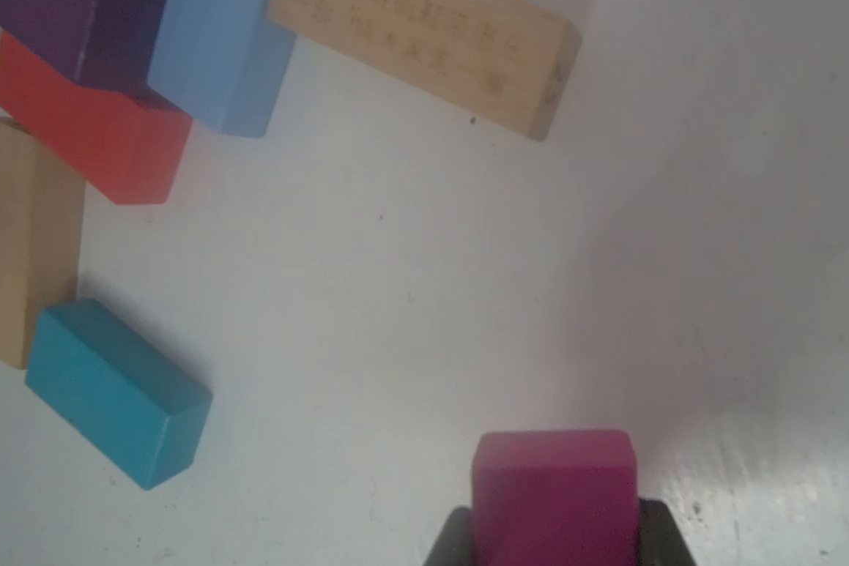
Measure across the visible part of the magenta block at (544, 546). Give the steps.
Actual size ≈ 2.6 cm
Endpoints: (474, 546), (635, 546)
Size in the image = 635 − 474 = 161 px
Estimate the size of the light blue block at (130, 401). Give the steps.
Actual size ≈ 6.0 cm
Endpoints: (37, 322), (194, 455)
Size in the image = √((194 − 37)² + (455 − 322)²) = 206 px
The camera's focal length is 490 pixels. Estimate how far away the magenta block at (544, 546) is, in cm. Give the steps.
Distance = focal length × actual size ÷ size in the image = 490 × 2.6 ÷ 161 = 7.9 cm
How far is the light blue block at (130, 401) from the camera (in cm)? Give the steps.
Distance = focal length × actual size ÷ size in the image = 490 × 6.0 ÷ 206 = 14.3 cm
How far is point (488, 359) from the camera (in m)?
0.122
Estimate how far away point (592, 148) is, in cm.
10.9
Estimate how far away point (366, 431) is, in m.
0.136
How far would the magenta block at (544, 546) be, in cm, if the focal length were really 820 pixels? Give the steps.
Distance = focal length × actual size ÷ size in the image = 820 × 2.6 ÷ 161 = 13.2 cm
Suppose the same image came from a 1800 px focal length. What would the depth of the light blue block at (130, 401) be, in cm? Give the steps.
Distance = focal length × actual size ÷ size in the image = 1800 × 6.0 ÷ 206 = 52.4 cm
